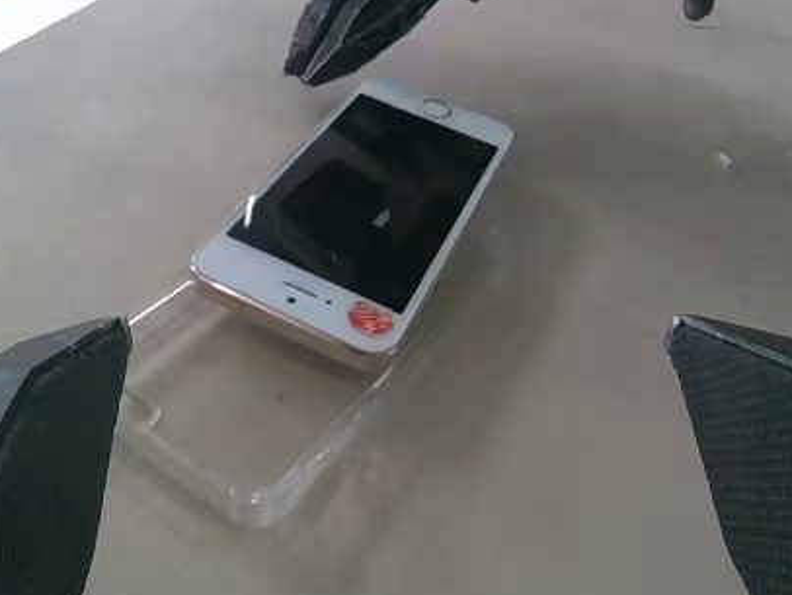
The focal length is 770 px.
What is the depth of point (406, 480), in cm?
17.5
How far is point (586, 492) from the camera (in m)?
0.177
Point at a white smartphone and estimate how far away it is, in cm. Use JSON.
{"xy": [336, 252], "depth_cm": 20.5}
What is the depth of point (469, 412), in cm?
19.1
